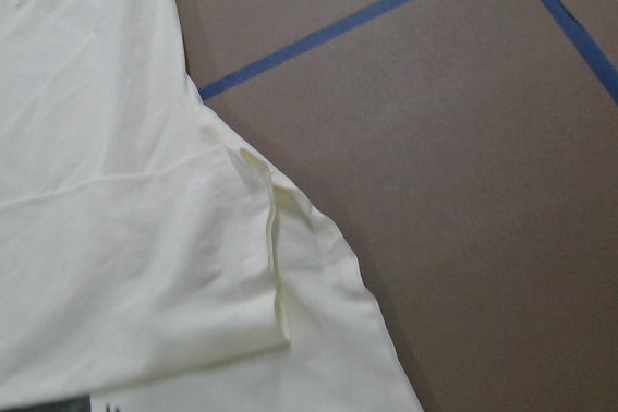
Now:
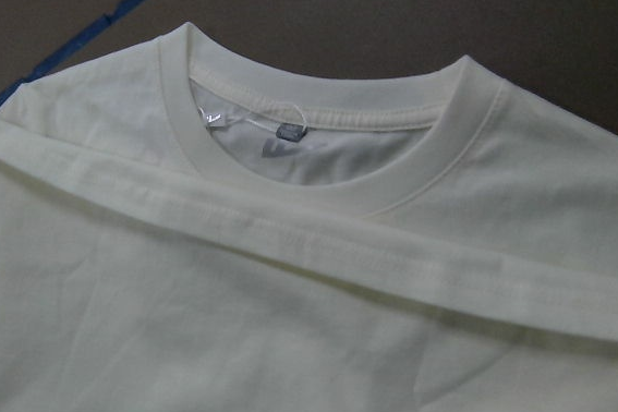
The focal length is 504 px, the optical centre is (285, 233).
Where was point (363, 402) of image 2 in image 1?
out of view
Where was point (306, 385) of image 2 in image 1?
out of view
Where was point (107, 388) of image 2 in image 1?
out of view
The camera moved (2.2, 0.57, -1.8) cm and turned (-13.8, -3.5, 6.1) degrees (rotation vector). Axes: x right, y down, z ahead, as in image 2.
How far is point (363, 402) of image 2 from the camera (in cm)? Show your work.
Same point in image 1: out of view, so can't triangulate
Estimated depth ≈ 26.6 cm
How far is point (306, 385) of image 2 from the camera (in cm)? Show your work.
Same point in image 1: out of view, so can't triangulate
Estimated depth ≈ 27.6 cm
